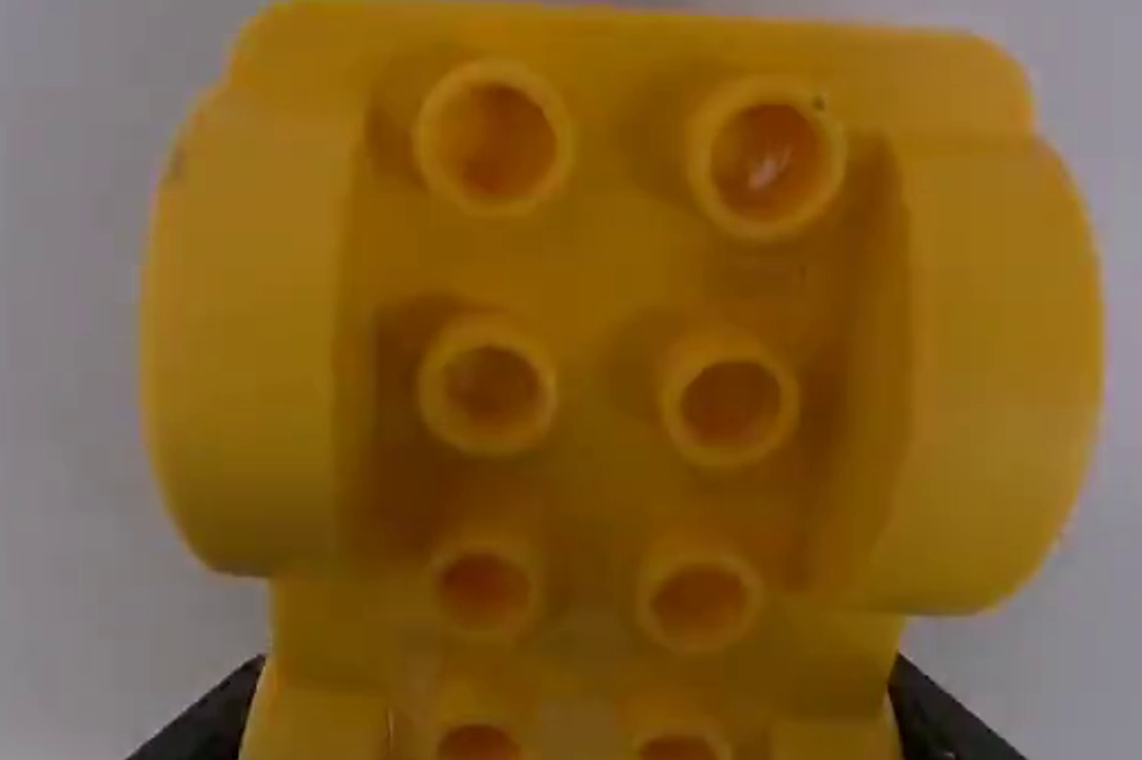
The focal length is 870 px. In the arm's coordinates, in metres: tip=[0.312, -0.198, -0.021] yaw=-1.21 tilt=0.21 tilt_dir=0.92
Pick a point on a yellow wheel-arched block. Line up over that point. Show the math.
Yellow wheel-arched block: pixel (598, 284)
Going straight down, the gripper lands at: (565, 696)
Gap right in the picture ≈ 0.004 m
Gap up in the picture ≈ 0.049 m
Picture right, in the arm's axes = (cos(yaw), sin(yaw)) = (cos(-1.21), sin(-1.21)) = (0.353, -0.936)
Picture up, in the arm's axes = (-sin(yaw), cos(yaw)) = (0.936, 0.353)
Move = gap right · picture right + gap up · picture up = 0.004 · (0.353, -0.936) + 0.049 · (0.936, 0.353) = (0.047, 0.014) m
New position = tip + move = (0.312, -0.198) + (0.047, 0.014) = (0.359, -0.184) m
Distance to move = √(0.047² + 0.014²) = 0.049 m
Lined up already (within 0.02 m)? 0.049 ≥ 0.02, so no
